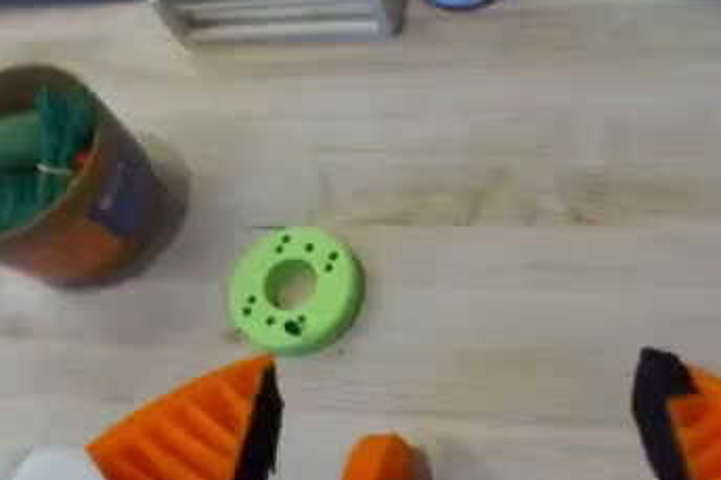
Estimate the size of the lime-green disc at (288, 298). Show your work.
Actual size ≈ 8.8 cm
Edge pixels: (248, 339), (342, 245)
Size in pixels = √((342 - 248)² + (339 - 245)²) = 133 px
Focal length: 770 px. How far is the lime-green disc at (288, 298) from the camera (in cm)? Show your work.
Depth = focal length × actual size / size in pixels = 770 × 8.8 / 133 = 50.9 cm
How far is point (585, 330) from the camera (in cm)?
48.6
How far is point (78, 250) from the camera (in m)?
0.513
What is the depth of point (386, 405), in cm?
49.4
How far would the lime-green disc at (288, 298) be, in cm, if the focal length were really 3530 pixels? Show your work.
Depth = focal length × actual size / size in pixels = 3530 × 8.8 / 133 = 233.6 cm
